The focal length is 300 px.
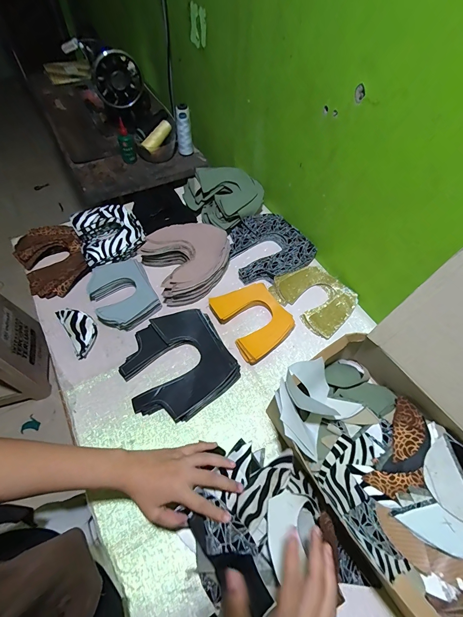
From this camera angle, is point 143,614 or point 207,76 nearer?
point 143,614

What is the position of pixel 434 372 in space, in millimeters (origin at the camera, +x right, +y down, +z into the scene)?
(290, 91, 433)

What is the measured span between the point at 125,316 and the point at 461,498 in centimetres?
60.3

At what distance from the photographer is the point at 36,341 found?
47.51 inches

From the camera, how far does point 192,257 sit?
65.1 centimetres

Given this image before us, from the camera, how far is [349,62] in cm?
46.0

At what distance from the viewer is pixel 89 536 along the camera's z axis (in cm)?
42.9

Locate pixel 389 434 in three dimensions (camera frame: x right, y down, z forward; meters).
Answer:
(0.244, 0.196, 0.468)

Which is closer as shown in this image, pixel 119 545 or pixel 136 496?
pixel 136 496

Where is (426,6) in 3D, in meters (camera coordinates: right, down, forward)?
(0.230, -0.355, 0.356)

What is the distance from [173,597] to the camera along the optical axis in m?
0.40

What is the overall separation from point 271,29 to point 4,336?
3.810ft

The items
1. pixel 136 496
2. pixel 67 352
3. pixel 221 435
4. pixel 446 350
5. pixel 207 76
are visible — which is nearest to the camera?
pixel 136 496

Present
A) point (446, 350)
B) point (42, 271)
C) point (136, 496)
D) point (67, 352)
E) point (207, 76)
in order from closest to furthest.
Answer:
point (136, 496)
point (446, 350)
point (67, 352)
point (42, 271)
point (207, 76)

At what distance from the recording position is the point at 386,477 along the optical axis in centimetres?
43.6

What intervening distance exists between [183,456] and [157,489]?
50 millimetres

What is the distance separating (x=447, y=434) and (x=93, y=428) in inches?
21.55

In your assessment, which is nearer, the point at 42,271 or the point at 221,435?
the point at 221,435

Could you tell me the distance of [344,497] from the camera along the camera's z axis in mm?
414

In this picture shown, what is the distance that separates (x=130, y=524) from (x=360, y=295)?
57.9 cm

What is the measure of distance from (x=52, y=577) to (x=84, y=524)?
0.22m

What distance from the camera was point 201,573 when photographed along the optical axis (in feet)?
1.30

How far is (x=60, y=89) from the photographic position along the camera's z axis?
1.08m
